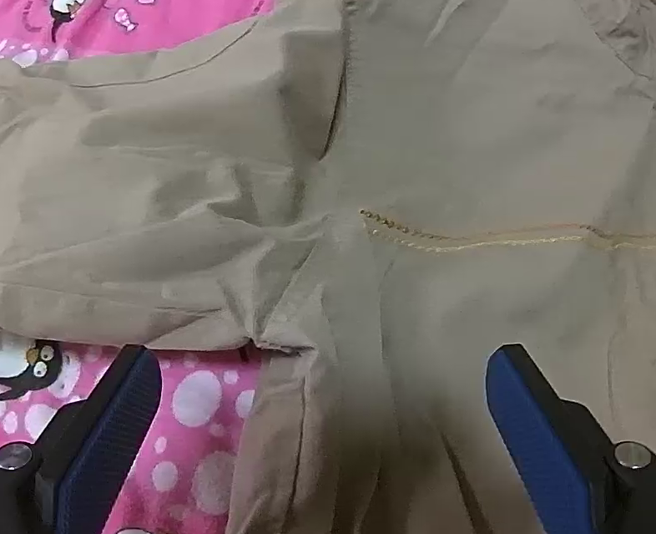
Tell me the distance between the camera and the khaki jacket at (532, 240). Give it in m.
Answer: I'd estimate 0.209 m.
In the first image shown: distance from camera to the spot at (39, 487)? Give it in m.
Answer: It's 0.067 m away.
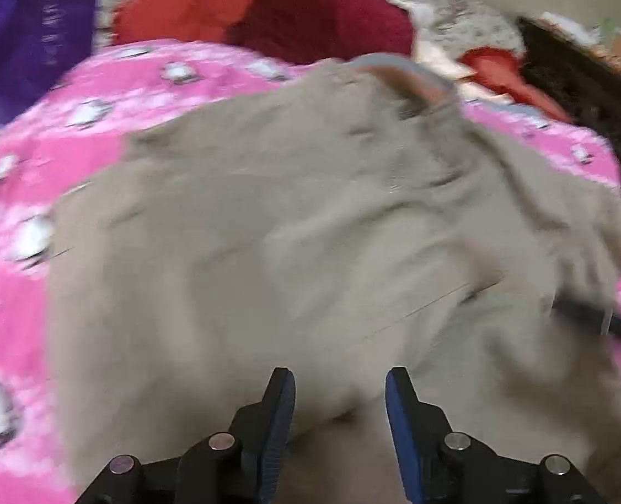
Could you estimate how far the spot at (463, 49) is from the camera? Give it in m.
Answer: I'd estimate 0.786 m.
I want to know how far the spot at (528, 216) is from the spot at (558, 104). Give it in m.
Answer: roughly 0.913 m
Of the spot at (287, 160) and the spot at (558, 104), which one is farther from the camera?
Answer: The farther one is the spot at (558, 104).
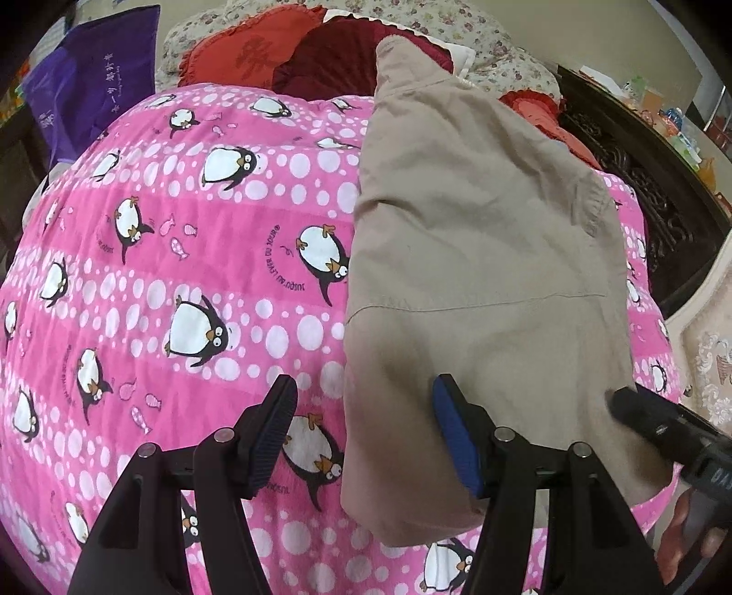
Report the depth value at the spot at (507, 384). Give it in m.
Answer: It's 0.117 m away.
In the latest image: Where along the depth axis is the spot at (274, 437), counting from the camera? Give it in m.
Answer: The depth is 0.088 m.
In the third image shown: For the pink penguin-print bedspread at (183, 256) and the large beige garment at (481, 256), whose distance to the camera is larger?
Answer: Probably the pink penguin-print bedspread.
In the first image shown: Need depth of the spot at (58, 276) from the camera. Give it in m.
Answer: It's about 0.154 m away.
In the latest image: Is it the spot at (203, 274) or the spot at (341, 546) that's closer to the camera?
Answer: The spot at (341, 546), by the look of it.
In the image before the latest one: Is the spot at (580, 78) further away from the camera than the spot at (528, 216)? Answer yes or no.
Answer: yes
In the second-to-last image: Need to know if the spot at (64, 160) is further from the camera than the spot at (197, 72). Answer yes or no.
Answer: no
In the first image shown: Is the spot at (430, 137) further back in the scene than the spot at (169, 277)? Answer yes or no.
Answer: yes
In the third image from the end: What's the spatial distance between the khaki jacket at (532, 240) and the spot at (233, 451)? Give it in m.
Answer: Roughly 0.150 m in a straight line.
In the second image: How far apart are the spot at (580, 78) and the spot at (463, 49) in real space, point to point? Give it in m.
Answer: My estimate is 0.413 m.
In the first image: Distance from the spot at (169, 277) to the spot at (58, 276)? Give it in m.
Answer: About 0.038 m, straight-line.
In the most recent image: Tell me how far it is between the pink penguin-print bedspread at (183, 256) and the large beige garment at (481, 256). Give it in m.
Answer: I get 0.216 m.
